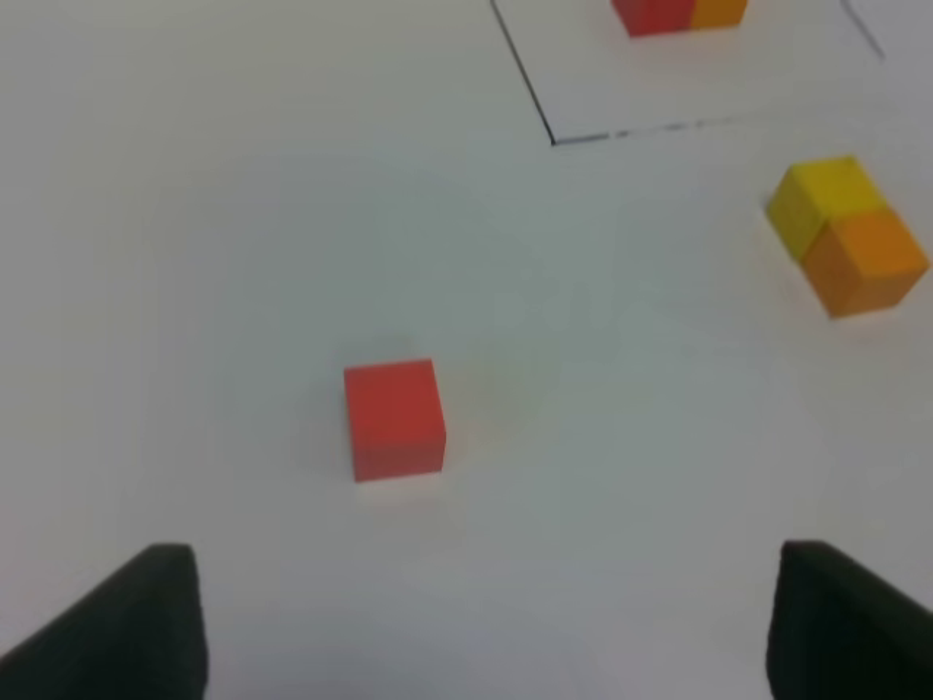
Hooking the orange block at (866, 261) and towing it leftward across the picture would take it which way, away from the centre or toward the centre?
toward the centre
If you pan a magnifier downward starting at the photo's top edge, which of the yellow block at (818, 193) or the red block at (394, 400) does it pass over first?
the yellow block
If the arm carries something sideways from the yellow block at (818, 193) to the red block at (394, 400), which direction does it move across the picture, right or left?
left
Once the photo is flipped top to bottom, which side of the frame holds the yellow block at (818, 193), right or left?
right
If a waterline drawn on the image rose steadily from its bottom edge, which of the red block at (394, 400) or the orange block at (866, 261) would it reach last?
the orange block
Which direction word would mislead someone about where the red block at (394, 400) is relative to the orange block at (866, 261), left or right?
right
